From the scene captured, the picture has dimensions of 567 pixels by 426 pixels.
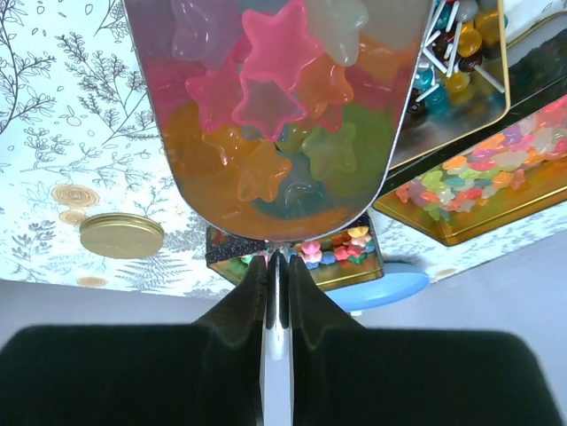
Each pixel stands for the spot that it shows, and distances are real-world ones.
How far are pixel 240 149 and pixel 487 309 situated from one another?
69.7cm

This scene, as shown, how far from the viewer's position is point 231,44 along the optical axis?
0.087m

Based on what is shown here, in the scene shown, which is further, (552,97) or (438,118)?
(438,118)

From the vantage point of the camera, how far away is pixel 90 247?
37.2 cm

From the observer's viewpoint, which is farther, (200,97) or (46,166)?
(46,166)

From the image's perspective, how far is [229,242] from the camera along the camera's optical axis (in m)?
0.342

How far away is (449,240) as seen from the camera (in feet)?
1.275

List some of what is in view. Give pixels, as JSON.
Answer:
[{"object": "scoop", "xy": [190, 202]}]

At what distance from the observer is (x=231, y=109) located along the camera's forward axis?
9.7cm

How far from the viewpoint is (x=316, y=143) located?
104 mm

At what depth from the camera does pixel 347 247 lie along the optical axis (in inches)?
17.70

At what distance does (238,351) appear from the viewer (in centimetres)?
4.5

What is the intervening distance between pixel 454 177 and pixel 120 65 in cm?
30.7

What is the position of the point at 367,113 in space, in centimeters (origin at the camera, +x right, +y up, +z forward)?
(2.3, 2.9, 9.8)

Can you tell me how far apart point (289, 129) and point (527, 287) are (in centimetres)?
67.2

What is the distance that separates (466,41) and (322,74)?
0.549ft

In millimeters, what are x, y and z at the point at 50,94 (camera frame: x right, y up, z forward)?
(-149, 78, 220)

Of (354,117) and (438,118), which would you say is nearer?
(354,117)
